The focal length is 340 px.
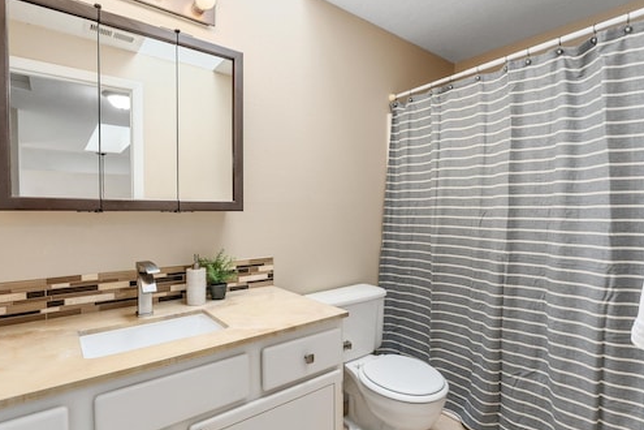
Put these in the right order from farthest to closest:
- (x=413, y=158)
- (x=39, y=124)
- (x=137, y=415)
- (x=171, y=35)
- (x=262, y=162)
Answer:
(x=413, y=158)
(x=262, y=162)
(x=171, y=35)
(x=39, y=124)
(x=137, y=415)

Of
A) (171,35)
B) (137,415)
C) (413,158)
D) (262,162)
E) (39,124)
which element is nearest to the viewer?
(137,415)

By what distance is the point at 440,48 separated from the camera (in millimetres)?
2511

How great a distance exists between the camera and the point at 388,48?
90.8 inches

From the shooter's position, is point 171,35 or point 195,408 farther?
point 171,35

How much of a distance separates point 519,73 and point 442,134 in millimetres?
477

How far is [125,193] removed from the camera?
1.32m

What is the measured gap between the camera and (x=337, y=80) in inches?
80.9

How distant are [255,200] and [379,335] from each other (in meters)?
1.08

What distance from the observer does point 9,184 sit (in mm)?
1096

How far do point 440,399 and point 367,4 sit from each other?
210 cm

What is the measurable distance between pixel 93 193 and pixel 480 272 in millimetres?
1858

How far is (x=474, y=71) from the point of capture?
6.14 feet

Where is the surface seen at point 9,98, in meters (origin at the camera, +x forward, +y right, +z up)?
(1.11, -1.03, 0.38)

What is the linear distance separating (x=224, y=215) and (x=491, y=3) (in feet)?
6.13

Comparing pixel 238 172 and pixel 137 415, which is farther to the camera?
pixel 238 172

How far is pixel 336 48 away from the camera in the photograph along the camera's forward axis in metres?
2.04

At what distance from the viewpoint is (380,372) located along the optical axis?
167 cm

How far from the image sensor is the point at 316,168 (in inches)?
77.5

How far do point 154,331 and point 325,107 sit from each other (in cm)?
145

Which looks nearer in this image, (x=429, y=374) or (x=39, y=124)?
(x=39, y=124)

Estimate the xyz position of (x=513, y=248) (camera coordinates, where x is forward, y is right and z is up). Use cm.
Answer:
(175, 97, -17)

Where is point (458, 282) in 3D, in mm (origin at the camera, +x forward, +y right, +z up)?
(1968, 781, -387)
